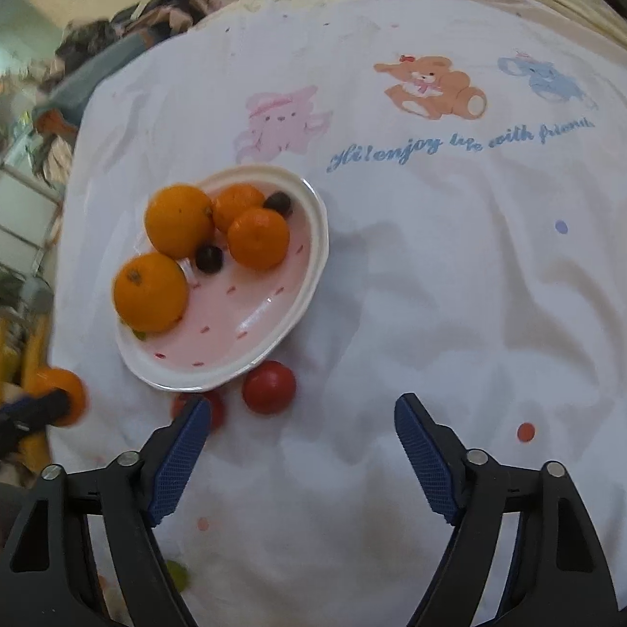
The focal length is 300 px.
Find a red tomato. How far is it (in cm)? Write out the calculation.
Location: (270, 386)
Opposite edges: (247, 405), (292, 372)
Span in the image = sqrt((292 - 247)^2 + (405 - 372)^2) = 56 px
True span ≈ 3.3 cm
Depth = focal length * true span / span in the image = 300 * 3.3 / 56 = 17.7 cm
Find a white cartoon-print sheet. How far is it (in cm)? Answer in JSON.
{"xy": [506, 176], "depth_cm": 16.0}
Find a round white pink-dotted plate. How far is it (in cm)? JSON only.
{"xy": [241, 312], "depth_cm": 21.3}
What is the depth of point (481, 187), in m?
0.166
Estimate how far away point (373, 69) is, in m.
0.240
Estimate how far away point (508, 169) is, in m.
0.160
